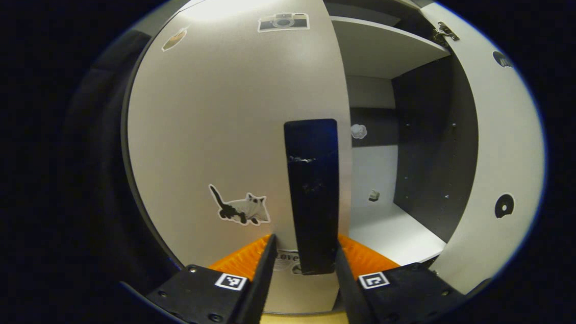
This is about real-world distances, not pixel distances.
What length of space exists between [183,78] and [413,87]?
45.3cm

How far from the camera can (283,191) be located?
0.133 meters

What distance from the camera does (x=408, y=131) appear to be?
33.6cm

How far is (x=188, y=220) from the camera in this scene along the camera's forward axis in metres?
0.146

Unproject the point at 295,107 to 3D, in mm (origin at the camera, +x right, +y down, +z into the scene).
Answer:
(5, -47, 118)

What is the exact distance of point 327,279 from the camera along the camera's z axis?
156 mm

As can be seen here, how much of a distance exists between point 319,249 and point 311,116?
116 millimetres

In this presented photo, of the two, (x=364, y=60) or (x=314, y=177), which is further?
(x=364, y=60)

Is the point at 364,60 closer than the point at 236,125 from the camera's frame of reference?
No

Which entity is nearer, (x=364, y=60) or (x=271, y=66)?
(x=271, y=66)

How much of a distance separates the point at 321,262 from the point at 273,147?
0.116m

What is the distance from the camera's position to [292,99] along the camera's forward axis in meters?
0.117

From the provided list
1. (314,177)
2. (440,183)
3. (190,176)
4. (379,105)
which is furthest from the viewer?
(379,105)

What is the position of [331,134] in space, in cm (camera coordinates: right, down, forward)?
(2.3, -1.7, 8.5)

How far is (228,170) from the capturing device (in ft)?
0.437

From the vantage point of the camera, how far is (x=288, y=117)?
0.120 m

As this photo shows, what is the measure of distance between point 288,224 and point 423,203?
1.185 ft

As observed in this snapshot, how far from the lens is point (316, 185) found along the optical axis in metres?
0.093

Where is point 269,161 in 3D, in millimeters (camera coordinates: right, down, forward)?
(-15, 0, 129)

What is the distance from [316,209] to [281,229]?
63 mm

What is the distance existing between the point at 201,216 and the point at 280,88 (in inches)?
6.09

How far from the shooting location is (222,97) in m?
0.120

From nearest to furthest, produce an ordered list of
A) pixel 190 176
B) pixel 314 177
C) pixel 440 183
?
pixel 314 177 → pixel 190 176 → pixel 440 183
